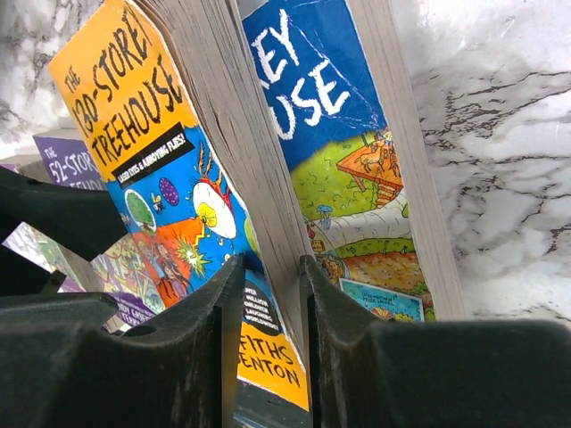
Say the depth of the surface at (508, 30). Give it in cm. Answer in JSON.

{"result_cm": 10.5}

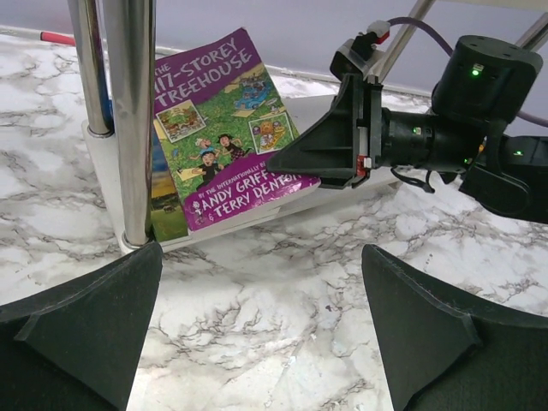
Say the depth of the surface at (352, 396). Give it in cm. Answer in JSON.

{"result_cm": 39.5}

